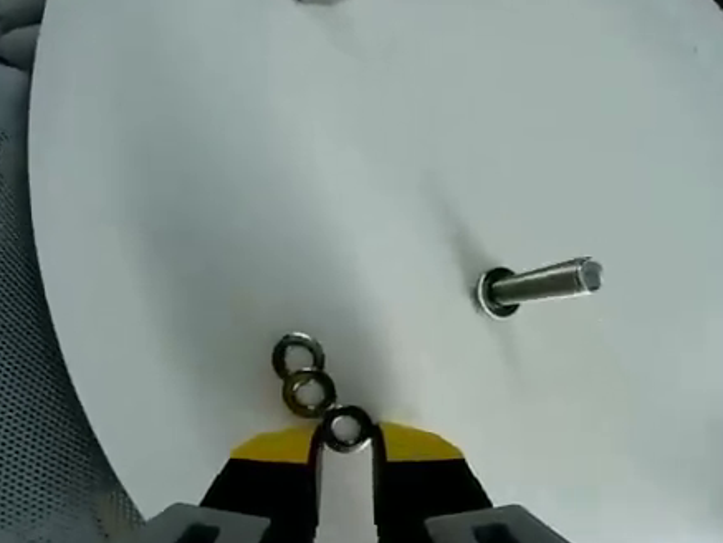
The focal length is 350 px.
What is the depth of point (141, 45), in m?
0.147
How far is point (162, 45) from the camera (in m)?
0.146
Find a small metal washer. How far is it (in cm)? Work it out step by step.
Position in the image: (303, 376)
Edges: (282, 394), (335, 394)
Apparent span = 335 - 282 = 53 px
Physical span ≈ 1.9 cm
Depth = focal length · physical span / apparent span = 350 · 1.9 / 53 = 12.5 cm
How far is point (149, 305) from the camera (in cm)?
12.7
